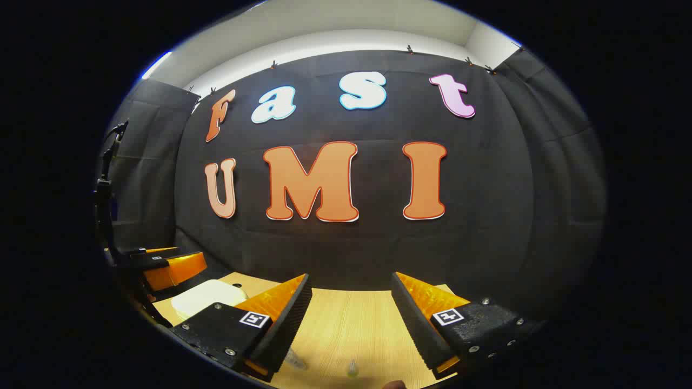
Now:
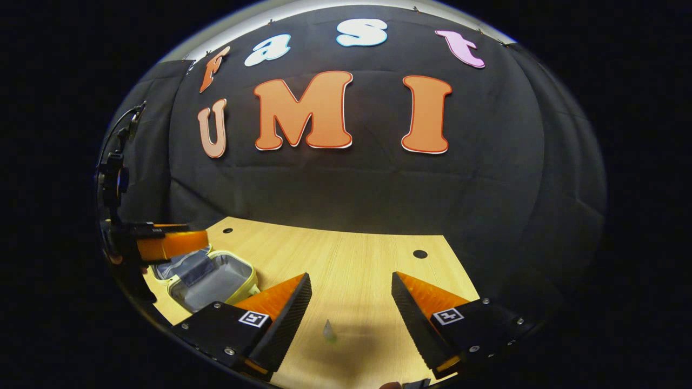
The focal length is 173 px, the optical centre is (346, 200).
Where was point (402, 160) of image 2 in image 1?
[404, 227]
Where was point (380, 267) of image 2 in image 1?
[389, 317]
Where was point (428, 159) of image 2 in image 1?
[428, 223]
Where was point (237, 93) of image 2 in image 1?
[246, 152]
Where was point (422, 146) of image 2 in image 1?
[422, 214]
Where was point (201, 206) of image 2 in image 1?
[207, 259]
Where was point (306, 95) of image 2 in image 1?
[315, 168]
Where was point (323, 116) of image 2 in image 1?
[331, 191]
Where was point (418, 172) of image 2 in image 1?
[419, 235]
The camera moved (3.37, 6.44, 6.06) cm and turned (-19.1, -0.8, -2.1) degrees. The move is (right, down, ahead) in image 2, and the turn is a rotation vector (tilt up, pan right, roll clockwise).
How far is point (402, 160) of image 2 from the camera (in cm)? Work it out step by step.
In image 1: (404, 227)
Lens distortion: too large to triangulate
Estimated depth ≈ 52.3 cm
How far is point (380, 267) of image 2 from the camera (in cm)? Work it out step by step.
In image 1: (389, 317)
Lens distortion: too large to triangulate
Estimated depth ≈ 49.1 cm
